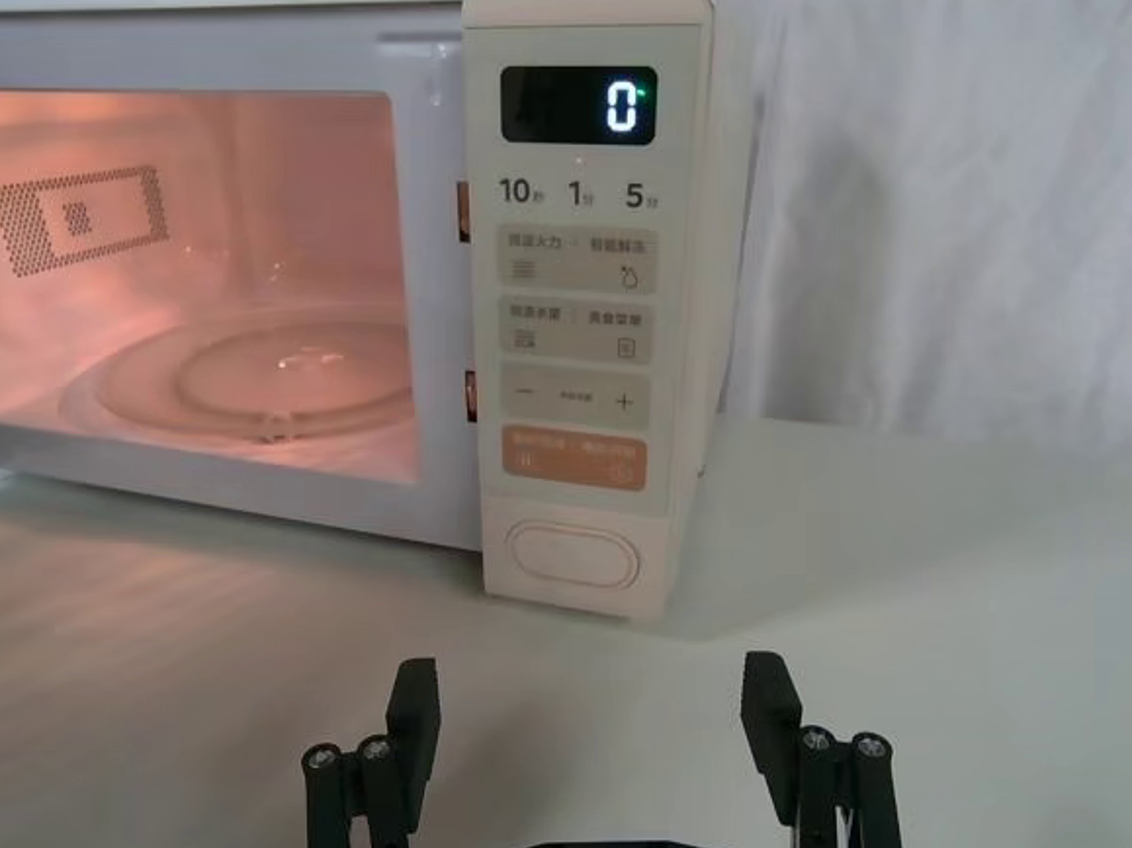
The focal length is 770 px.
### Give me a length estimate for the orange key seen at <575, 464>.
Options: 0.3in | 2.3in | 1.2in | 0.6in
2.3in

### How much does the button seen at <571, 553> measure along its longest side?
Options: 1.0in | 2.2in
2.2in

